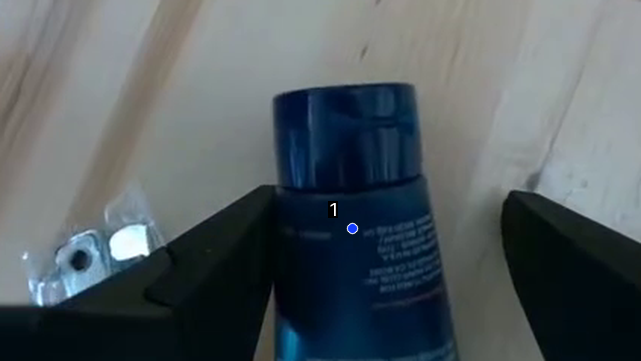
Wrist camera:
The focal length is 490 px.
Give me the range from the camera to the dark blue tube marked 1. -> 8.6 centimeters.
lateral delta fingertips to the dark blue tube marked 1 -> Left by 0.9 centimeters.
